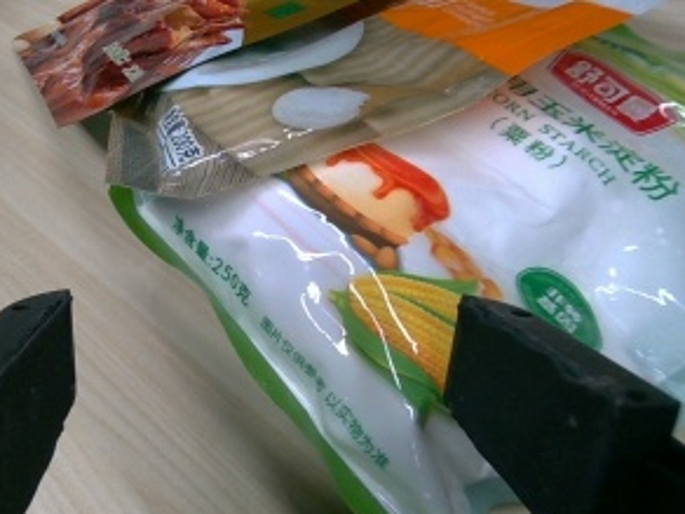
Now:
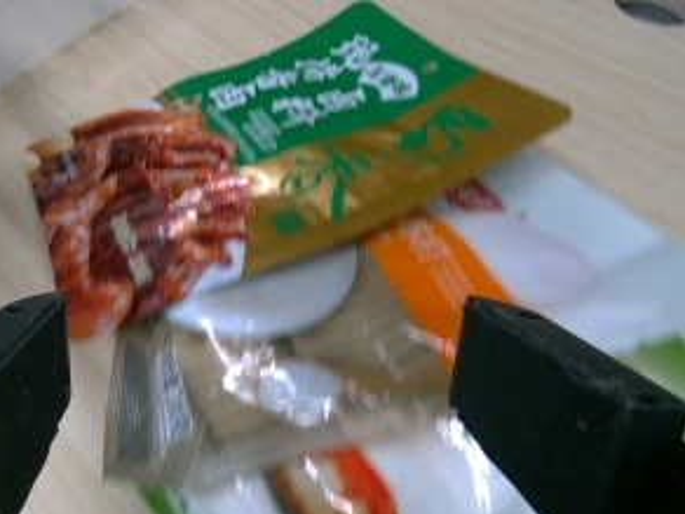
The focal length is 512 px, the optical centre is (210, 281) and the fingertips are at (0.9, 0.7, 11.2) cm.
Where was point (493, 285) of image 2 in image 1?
[518, 6]
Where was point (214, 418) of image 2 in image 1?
[226, 140]
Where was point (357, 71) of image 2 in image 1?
out of view
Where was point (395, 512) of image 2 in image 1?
[445, 201]
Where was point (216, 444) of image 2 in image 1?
[231, 158]
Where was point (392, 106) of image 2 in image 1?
out of view
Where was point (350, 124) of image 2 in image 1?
out of view
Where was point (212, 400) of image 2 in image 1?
[221, 128]
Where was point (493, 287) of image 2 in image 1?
[518, 6]
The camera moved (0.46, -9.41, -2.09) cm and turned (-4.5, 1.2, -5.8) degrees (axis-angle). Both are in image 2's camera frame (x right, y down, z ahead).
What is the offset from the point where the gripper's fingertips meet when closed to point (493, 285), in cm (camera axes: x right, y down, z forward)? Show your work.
In image 1: (518, 6)
Lens distortion: small
Corrected for the turn = (518, 6) rotated by (4.5, -1.2, 5.8) degrees = (546, -10)
Parallax in y = -10 - 285 = -295 px
Pixels from centre = -10 - 281 = -291 px
Depth = (focal length * move down - pixels from centre * move ahead) / parallax = (512 * (-9.41) - (-291) * (-2.09)) / (-295) = (-4817.92 - 608.19) / (-295) = -5426.11 / (-295) = 18.4 cm
Right of the camera = (x - centre x) * depth / focal length = (493 - 210) * 18.4 / 512 = 10.2 cm
Down from the camera = (y - centre y) * depth / focal length = (285 - 281) * 18.4 / 512 = 0.1 cm
Offset = (right, down, depth) - fingertips = (10.2, 0.1, 18.4) - (0.9, 0.7, 11.2) = (9.3, -0.6, 7.2) cm
Is that point where the fingertips would close? no
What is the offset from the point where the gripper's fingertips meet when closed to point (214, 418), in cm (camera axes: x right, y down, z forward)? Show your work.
In image 1: (226, 140)
Lens distortion: small
Corrected for the turn = (226, 140) rotated by (4.5, -1.2, 5.8) degrees = (232, 98)
Parallax in y = 98 - 418 = -320 px
Pixels from centre = 98 - 281 = -183 px
Depth = (focal length * move down - pixels from centre * move ahead) / parallax = (512 * (-9.41) - (-183) * (-2.09)) / (-320) = (-4817.92 - 382.47) / (-320) = -5200.39 / (-320) = 16.3 cm
Right of the camera = (x - centre x) * depth / focal length = (214 - 210) * 16.3 / 512 = 0.1 cm
Down from the camera = (y - centre y) * depth / focal length = (418 - 281) * 16.3 / 512 = 4.4 cm
Offset = (right, down, depth) - fingertips = (0.1, 4.4, 16.3) - (0.9, 0.7, 11.2) = (-0.8, 3.7, 5.1) cm
Is that point where the fingertips would close? no
